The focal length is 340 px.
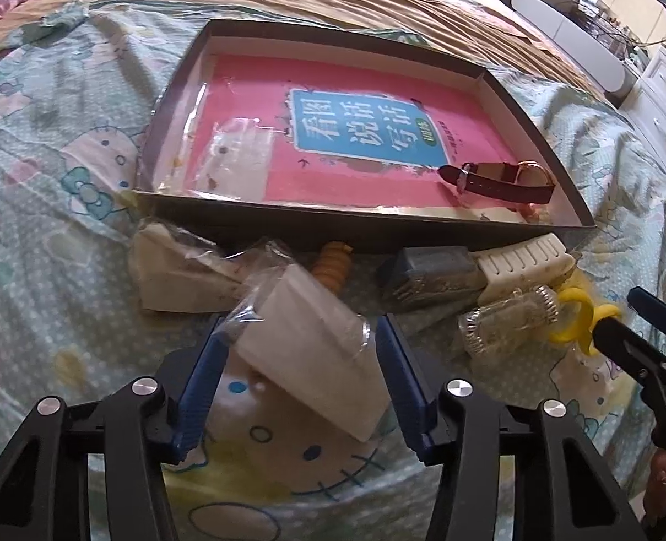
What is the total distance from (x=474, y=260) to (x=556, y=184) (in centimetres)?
15.6

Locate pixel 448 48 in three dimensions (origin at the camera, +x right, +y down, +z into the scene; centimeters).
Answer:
(18.1, -32.2, 40.6)

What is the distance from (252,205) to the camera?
0.14 meters

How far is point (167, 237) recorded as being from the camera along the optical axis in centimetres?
12.3

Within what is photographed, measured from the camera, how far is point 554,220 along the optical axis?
242mm

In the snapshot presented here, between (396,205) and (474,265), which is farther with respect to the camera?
(396,205)

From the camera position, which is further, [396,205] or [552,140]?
[552,140]

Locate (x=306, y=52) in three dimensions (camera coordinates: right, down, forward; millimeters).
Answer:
(-21, -205, 273)

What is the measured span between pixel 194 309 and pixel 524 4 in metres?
2.49

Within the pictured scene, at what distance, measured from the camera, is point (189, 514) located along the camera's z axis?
0.10m

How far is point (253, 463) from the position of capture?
0.12 meters

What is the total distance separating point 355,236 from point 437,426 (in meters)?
0.10

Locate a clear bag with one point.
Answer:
(241, 153)

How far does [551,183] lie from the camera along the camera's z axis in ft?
0.72

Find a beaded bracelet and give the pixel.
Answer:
(333, 264)

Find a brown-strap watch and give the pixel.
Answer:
(499,179)

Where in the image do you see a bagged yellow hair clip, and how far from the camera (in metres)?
(576, 319), 0.167 metres

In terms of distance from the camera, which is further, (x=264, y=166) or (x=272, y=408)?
(x=264, y=166)

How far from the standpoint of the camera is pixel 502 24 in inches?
24.38

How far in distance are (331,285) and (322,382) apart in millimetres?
49

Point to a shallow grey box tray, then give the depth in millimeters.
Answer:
(212, 219), 139 millimeters

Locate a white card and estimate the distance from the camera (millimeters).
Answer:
(312,358), 114 millimeters

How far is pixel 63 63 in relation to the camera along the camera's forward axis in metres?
0.22
